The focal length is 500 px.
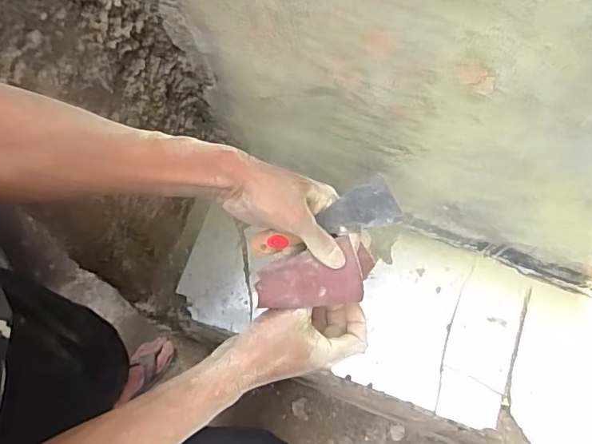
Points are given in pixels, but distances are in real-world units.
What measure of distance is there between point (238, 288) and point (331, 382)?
23.7cm

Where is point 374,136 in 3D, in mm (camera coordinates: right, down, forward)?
(111, -122, 698)

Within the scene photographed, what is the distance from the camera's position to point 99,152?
394mm

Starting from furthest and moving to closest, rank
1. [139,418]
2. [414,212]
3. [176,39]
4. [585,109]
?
1. [414,212]
2. [176,39]
3. [585,109]
4. [139,418]

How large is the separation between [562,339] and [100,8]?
2.963 ft

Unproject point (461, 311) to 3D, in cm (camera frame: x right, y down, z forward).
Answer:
(30.8, 16.7, 90.5)

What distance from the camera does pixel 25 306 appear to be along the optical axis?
61.4 cm

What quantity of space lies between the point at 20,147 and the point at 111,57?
24.7 centimetres

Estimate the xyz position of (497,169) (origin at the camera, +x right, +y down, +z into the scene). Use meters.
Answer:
(0.268, -0.070, 0.644)

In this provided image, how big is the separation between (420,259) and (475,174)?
0.952 feet

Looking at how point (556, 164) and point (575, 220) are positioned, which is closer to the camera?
point (556, 164)

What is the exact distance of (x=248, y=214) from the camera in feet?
1.494

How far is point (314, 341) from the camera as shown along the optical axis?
43.5cm

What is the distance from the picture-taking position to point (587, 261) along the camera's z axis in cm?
78.7

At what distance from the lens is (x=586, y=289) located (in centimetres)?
89.1

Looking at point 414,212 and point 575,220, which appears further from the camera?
point 414,212

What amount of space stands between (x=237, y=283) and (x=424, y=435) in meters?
0.602

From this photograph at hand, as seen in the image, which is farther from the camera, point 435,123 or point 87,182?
point 435,123

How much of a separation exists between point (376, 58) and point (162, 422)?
417mm

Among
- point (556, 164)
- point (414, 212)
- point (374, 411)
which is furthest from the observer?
point (374, 411)

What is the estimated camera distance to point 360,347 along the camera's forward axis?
465 mm

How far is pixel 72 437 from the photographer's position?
39.1cm

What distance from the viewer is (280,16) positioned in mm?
546
